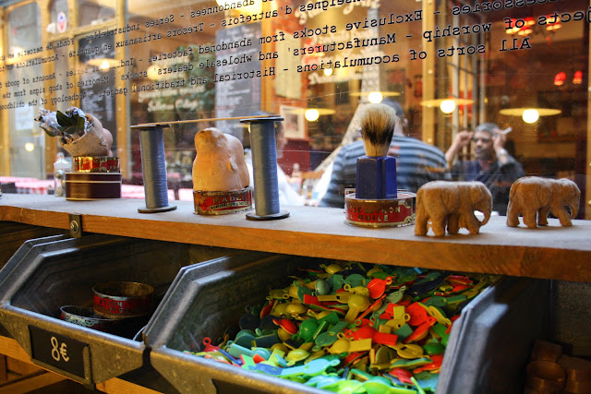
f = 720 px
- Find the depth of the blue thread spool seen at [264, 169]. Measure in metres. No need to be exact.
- 0.93 m
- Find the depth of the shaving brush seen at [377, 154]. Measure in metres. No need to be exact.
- 0.85 m
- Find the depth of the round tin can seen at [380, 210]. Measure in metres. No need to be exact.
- 0.85 m
